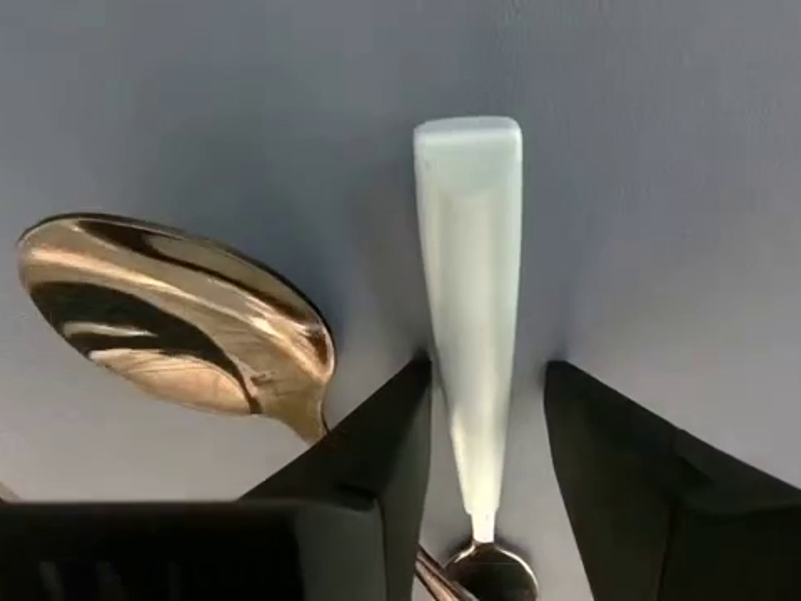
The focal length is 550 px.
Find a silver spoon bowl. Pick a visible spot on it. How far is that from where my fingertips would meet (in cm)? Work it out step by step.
Where the fingertips would meet: pixel (503, 396), depth ≈ 10.9 cm
Silver spoon bowl: pixel (169, 318), depth ≈ 8.9 cm
Ahead = object depth − fingertip depth = 8.9 − 10.9 = -2.0 cm
Right of the fingertips ≈ -5.6 cm
Down from the fingertips ≈ -1.6 cm
Distance = √(ahead² + right² + down²) = √((-2.0)² + (-5.6)² + (-1.6)²) = 6.2 cm
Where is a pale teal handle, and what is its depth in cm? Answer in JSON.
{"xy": [473, 416], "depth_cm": 10.4}
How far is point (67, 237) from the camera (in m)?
0.082
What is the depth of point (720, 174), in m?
0.077
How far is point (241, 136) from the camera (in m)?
0.072
